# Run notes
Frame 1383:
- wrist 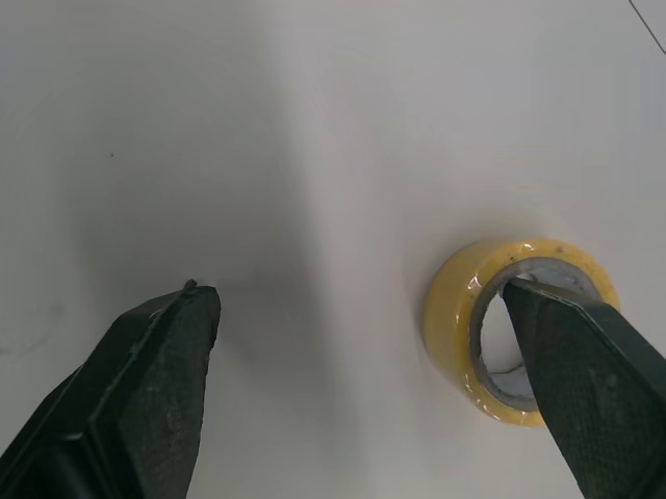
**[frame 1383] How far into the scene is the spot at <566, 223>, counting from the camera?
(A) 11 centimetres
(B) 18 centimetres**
A

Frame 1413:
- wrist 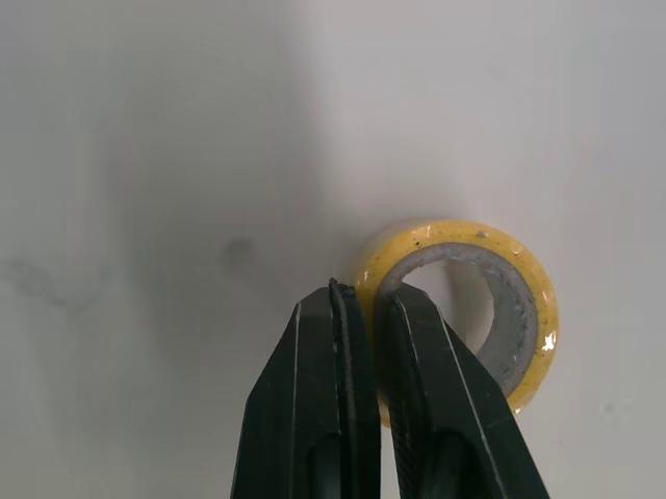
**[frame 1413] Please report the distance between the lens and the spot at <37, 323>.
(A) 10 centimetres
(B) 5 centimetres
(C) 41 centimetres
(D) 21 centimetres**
A

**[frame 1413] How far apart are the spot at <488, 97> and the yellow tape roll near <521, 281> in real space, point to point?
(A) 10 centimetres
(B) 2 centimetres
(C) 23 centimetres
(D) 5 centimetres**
D

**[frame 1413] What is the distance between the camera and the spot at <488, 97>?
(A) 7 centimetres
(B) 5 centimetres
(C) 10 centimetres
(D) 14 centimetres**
C

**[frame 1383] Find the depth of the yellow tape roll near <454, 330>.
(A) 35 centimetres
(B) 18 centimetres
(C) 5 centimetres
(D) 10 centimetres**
D

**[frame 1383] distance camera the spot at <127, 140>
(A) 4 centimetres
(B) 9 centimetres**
B

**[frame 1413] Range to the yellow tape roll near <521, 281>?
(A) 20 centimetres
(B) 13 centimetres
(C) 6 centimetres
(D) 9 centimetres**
D

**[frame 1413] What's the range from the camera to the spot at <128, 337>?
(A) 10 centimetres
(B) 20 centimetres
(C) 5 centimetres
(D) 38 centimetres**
A

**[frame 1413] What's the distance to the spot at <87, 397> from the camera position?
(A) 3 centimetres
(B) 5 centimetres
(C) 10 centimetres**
C

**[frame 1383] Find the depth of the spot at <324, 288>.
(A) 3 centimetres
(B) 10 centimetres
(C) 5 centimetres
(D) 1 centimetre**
B

